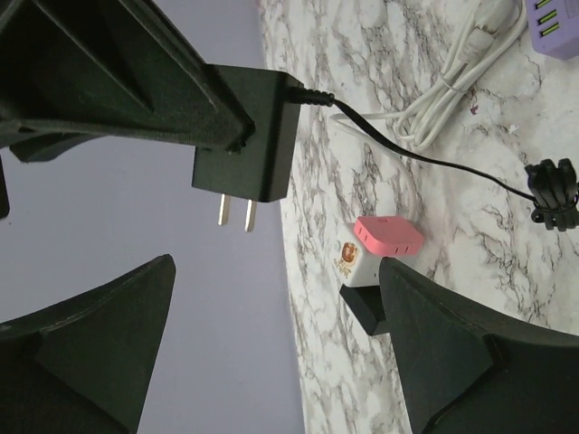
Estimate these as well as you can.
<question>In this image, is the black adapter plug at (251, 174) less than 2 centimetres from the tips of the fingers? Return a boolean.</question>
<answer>false</answer>
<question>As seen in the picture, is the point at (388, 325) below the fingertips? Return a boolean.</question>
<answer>true</answer>
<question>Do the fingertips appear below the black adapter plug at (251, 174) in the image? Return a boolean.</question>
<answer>true</answer>
